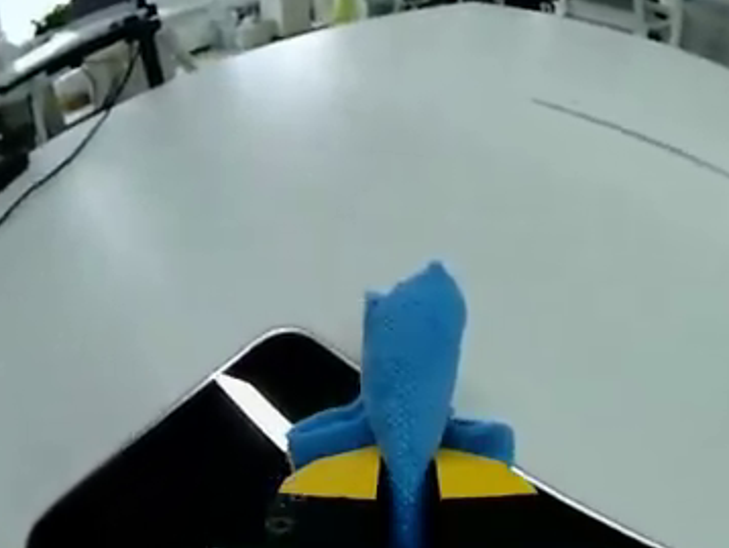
1. From the camera, how far is the cloth at (x=410, y=359)? Give it in m.
0.117
2. Estimate the distance that separates the cloth at (x=410, y=359) and the point at (x=459, y=331). Give it in m.
0.021
3. Looking at this photo, what's the depth of the point at (x=251, y=223)? Give it in m.
0.248
4. In this picture, how far from the camera is the point at (x=713, y=192)? Give it in m.
0.240
5. What's the distance to the point at (x=414, y=245) from the camera position? Give it in m.
0.220
